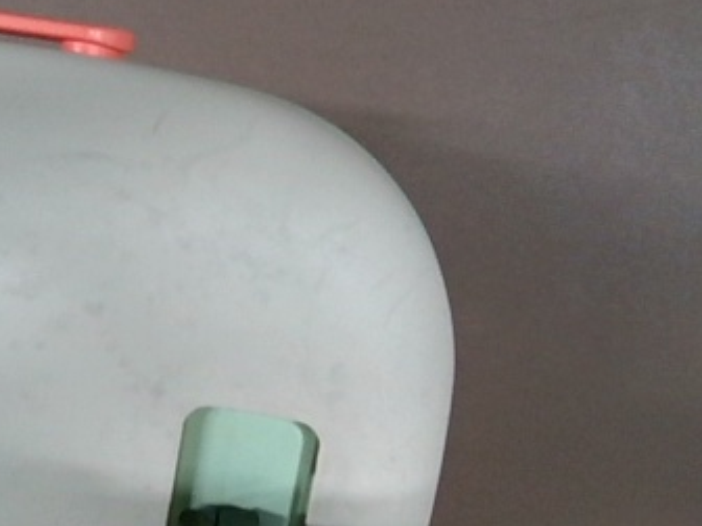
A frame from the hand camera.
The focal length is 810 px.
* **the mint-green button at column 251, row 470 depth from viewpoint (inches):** 5.9
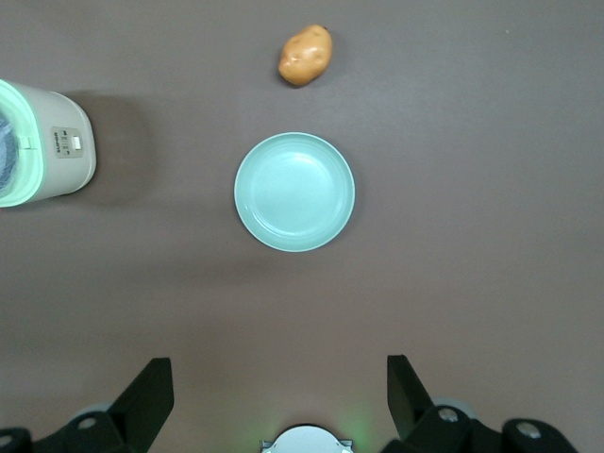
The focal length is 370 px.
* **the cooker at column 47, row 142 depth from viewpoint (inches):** 18.6
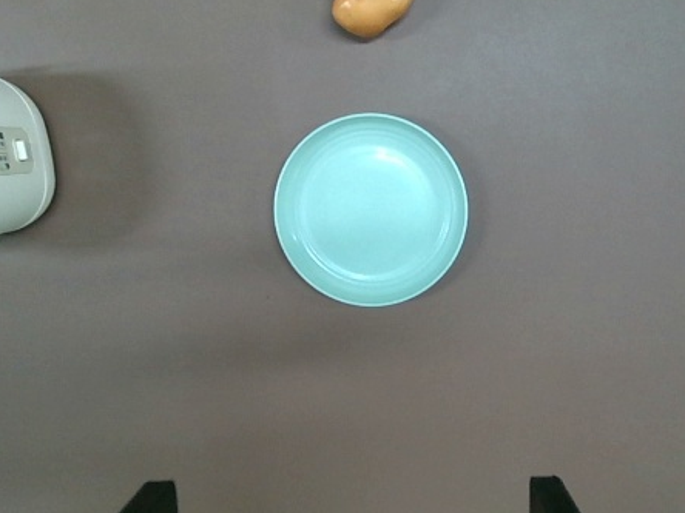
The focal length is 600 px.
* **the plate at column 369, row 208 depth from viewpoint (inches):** 24.3
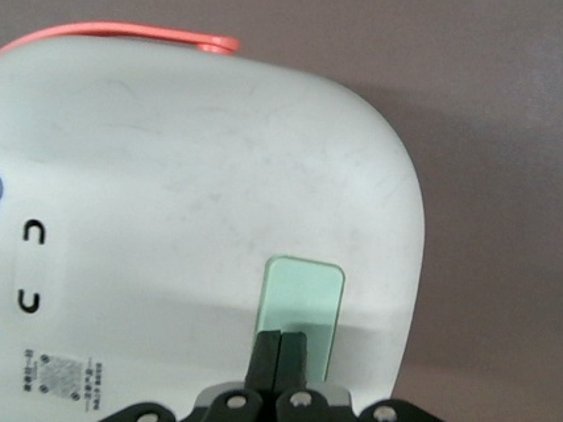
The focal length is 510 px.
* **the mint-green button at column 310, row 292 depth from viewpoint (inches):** 6.5
